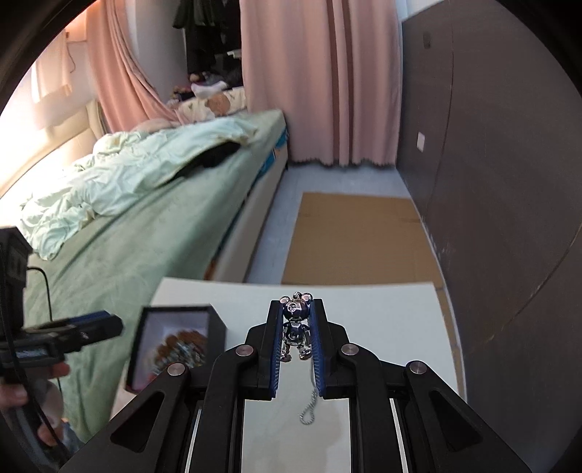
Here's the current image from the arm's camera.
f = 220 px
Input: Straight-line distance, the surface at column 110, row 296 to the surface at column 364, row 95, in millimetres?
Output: 1557
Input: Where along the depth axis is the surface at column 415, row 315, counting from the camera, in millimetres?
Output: 259
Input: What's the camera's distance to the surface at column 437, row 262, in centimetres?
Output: 85.8
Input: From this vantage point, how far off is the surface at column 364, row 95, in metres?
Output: 1.123
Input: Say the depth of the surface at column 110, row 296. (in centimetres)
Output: 31.8
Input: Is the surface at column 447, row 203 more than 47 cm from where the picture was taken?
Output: yes
